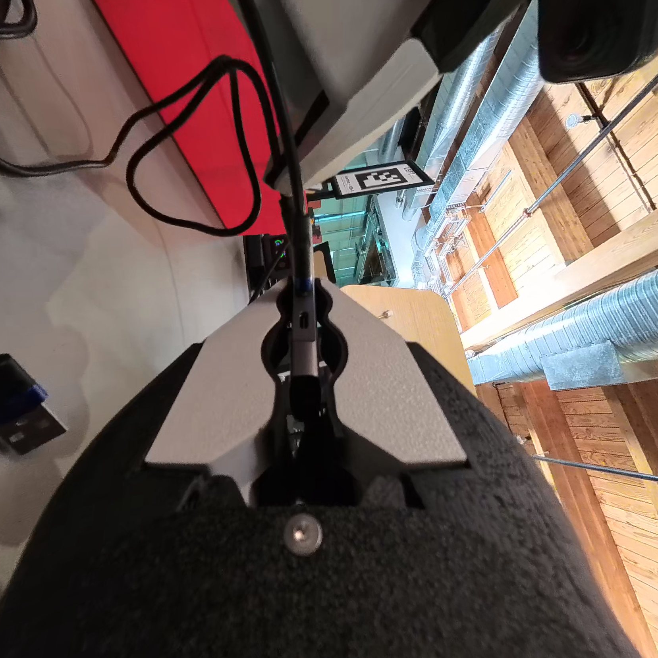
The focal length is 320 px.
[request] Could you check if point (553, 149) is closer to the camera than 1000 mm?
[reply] Nope.
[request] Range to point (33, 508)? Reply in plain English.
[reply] Point (33, 508) has a depth from the camera of 89 mm.
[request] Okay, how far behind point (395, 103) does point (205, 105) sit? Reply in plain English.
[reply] Behind point (395, 103), at a greater camera distance, sits point (205, 105), by 129 mm.
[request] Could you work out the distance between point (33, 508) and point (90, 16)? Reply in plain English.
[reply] The Euclidean distance from point (33, 508) to point (90, 16) measures 228 mm.
